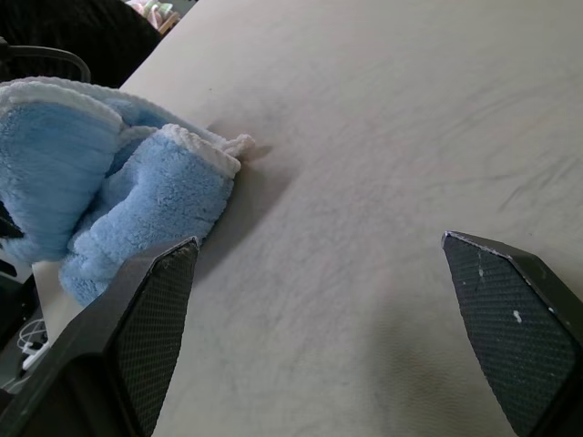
Depth comparison of point (424, 122) and point (553, 104): the farther is point (424, 122).
The depth of point (494, 90) is one hundred forty-eight millimetres.
As far as I can tell, point (444, 182) is one hundred thirty-six millimetres from the camera.
For point (132, 166) versus point (103, 296), the deeper object is point (132, 166).
The photo places point (281, 320) at a depth of one hundred forty-four millimetres.
The actual distance between point (444, 182) and point (103, 296) is close to one hundred twenty millimetres.
